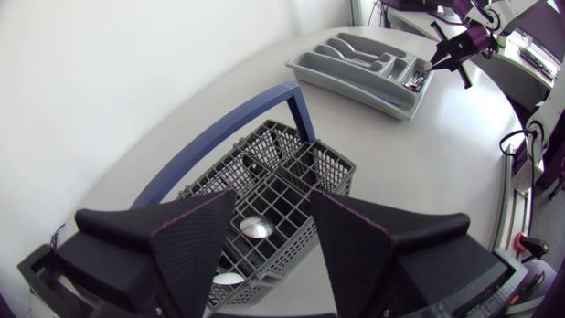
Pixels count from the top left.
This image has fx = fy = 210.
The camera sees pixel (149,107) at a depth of 22.1 inches.
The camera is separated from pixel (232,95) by 23.3 inches.
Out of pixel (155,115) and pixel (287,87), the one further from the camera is pixel (155,115).
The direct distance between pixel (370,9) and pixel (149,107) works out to 57.9 inches.
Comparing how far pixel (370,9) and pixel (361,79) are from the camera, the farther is pixel (370,9).
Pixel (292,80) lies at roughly 22.3 inches from the camera.
